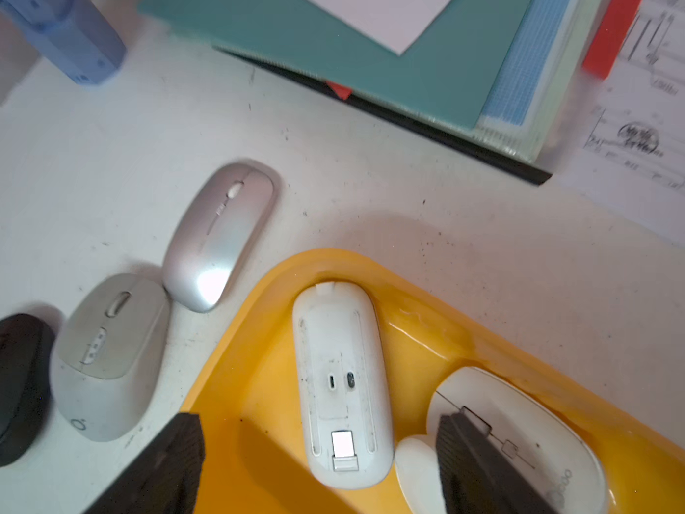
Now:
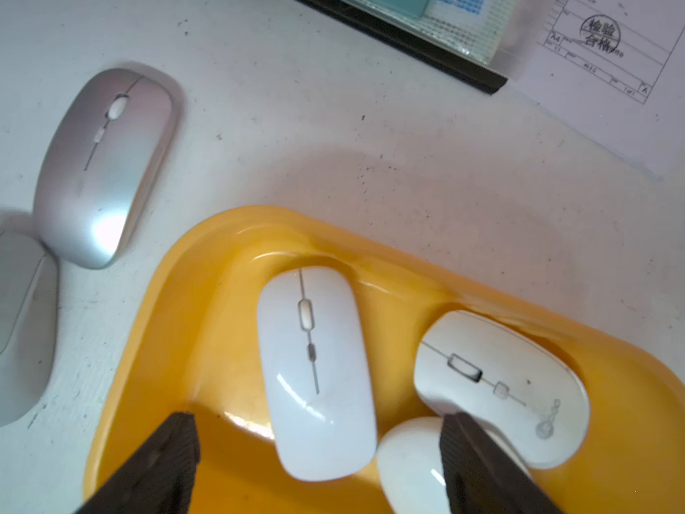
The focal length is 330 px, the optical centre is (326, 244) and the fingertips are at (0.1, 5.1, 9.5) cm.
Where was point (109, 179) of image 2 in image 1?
[222, 242]
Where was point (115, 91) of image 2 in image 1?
[234, 178]
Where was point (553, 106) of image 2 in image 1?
[598, 196]
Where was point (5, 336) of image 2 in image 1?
[130, 359]
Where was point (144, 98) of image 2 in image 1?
[253, 184]
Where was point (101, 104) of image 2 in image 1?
[223, 187]
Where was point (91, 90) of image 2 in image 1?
[217, 177]
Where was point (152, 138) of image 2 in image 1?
[255, 214]
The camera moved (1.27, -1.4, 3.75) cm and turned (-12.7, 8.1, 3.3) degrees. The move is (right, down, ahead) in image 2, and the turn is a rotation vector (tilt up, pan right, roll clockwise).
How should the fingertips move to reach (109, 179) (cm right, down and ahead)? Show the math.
In image 1: (222, 242)
Lens distortion: small
Without the rotation = (222, 242) rotated by (12.7, -8.1, -3.3) degrees = (162, 173)
Disparity in x = 162 - 109 = 53 px
Pixels from centre = 162 - 326 = -164 px
Depth = (focal length * move right - pixels from centre * move ahead) / disparity = (330 * 1.27 - (-164) * 3.75) / 53 = (419.1 - (-615)) / 53 = 1034.1 / 53 = 19.5 cm
Right of the camera ≈ -12.8 cm
Down from the camera ≈ -3.6 cm
Offset = (right, down, depth) - fingertips = (-12.8, -3.6, 19.5) - (0.1, 5.1, 9.5) = (-12.9, -8.7, 10.0) cm
Between the fingers? no
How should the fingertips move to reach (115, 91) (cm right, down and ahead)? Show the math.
In image 1: (234, 178)
Lens distortion: small
Without the rotation = (234, 178) rotated by (12.7, -8.1, -3.3) degrees = (166, 99)
Disparity in x = 166 - 115 = 51 px
Pixels from centre = 166 - 326 = -160 px
Depth = (focal length * move right - pixels from centre * move ahead) / disparity = (330 * 1.27 - (-160) * 3.75) / 51 = (419.1 - (-600)) / 51 = 1019.1 / 51 = 20.0 cm
Right of the camera ≈ -12.7 cm
Down from the camera ≈ -8.7 cm
Offset = (right, down, depth) - fingertips = (-12.7, -8.7, 20.0) - (0.1, 5.1, 9.5) = (-12.8, -13.8, 10.5) cm
Between the fingers? no
